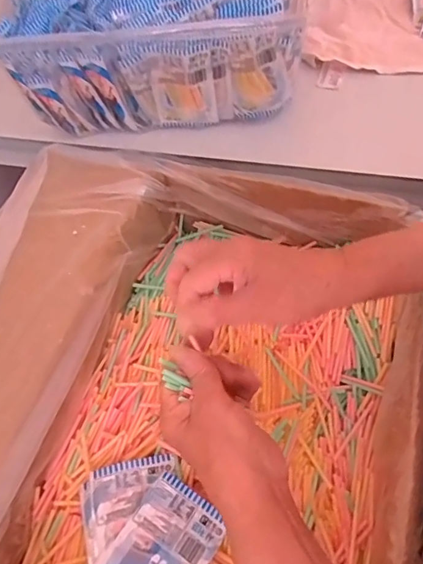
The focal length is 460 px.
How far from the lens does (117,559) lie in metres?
0.343

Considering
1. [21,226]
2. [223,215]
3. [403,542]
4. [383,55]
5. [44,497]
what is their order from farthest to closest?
[383,55]
[223,215]
[21,226]
[44,497]
[403,542]

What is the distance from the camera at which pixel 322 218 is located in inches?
17.50

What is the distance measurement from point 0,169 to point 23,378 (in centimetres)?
35.3

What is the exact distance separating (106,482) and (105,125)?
37.0cm

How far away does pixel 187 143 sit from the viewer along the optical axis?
50.9cm

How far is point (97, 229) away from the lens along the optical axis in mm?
425

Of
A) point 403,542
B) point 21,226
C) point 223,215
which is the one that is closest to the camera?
point 403,542

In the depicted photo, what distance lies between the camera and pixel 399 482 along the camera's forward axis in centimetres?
30.5

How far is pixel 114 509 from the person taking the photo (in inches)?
14.46

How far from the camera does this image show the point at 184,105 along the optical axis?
487 mm

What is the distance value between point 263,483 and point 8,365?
0.697 feet

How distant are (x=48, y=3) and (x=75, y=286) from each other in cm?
32.3

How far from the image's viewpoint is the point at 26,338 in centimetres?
36.8

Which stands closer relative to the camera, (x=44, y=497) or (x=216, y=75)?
(x=44, y=497)

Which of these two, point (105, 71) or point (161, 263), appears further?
point (161, 263)

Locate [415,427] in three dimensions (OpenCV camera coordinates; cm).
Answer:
(14.5, 10.3, 31.6)

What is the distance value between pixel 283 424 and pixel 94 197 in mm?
277

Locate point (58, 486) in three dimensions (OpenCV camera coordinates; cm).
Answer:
(-12.6, 17.0, 39.1)

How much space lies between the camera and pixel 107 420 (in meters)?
0.409

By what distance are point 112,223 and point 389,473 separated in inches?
12.23

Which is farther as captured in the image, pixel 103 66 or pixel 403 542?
pixel 103 66

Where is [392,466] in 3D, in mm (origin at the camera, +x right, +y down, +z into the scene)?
(130, 132, 320)
